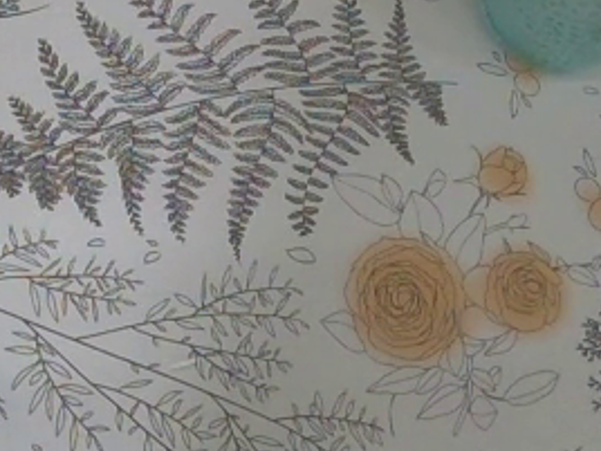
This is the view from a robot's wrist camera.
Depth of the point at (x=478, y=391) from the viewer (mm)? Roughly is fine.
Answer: approx. 282 millimeters
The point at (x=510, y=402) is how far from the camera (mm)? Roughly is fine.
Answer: approx. 284 millimeters
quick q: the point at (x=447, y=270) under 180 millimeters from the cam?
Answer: no
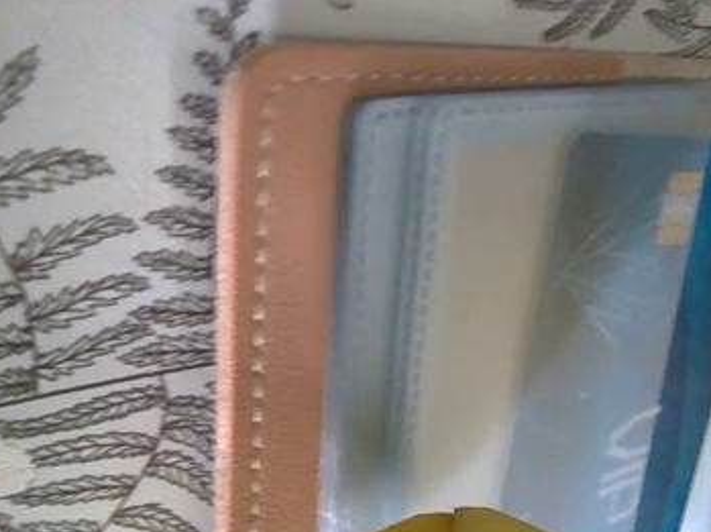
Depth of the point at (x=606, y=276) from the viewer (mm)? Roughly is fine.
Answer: approx. 110 millimeters
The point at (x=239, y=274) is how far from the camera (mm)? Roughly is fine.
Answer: approx. 81 millimeters
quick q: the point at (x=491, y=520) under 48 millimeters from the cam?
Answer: no
